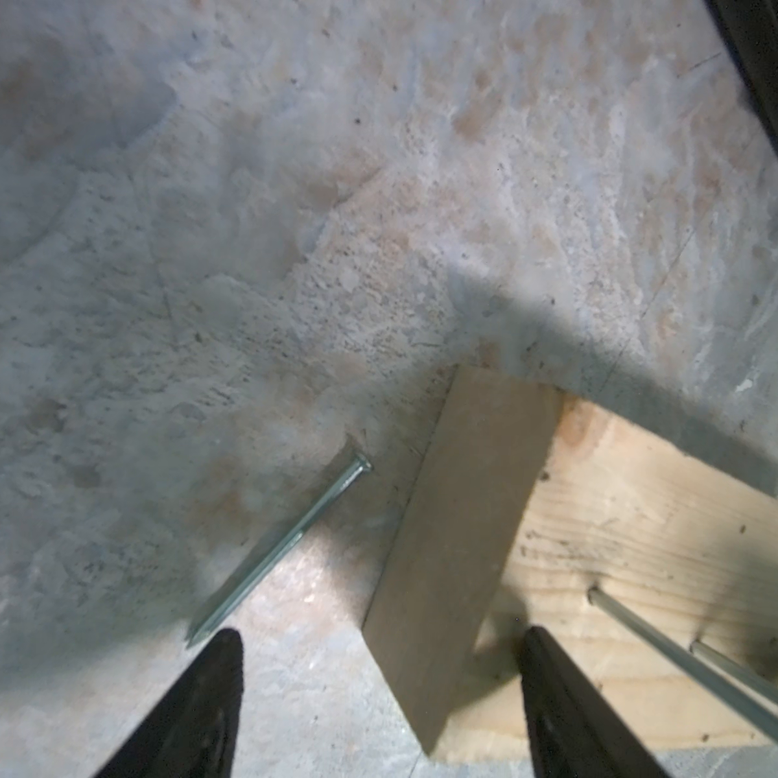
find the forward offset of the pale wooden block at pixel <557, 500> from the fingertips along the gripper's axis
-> 0.3 inches
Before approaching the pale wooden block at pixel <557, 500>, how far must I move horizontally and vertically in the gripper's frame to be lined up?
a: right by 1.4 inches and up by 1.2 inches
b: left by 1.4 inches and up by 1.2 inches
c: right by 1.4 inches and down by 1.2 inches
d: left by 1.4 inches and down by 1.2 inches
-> a
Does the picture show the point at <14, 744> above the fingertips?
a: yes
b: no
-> b
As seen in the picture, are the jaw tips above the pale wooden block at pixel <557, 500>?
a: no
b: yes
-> a
